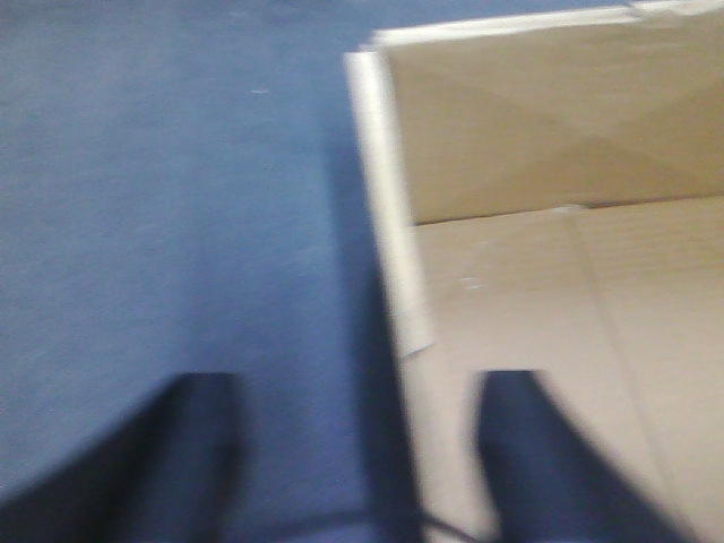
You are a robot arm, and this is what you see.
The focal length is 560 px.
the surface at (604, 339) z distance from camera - 39.7 centimeters
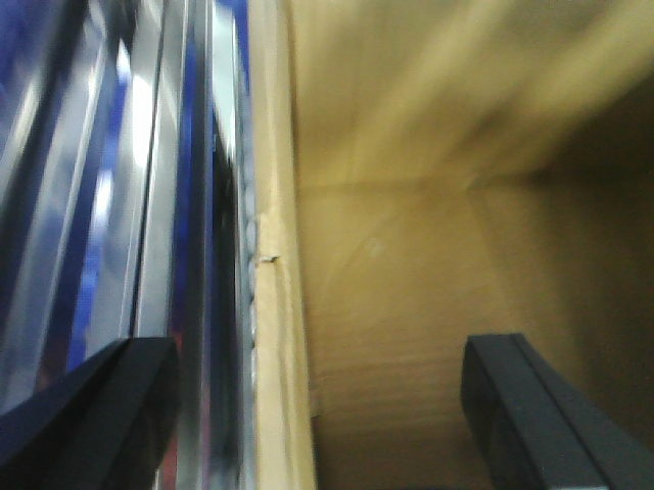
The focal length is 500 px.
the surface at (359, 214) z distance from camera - 39.5 centimeters
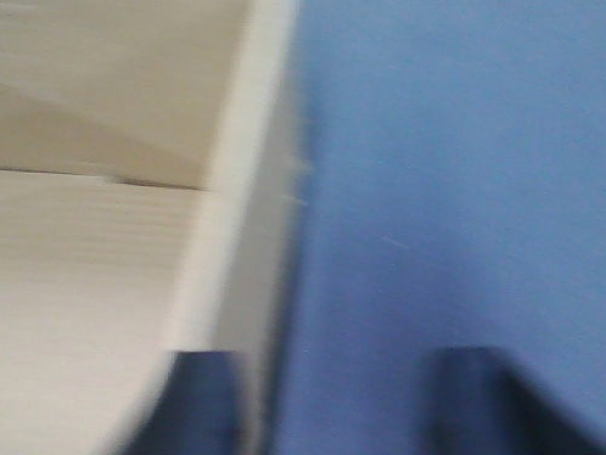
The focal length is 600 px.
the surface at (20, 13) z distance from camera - 33.2 centimeters
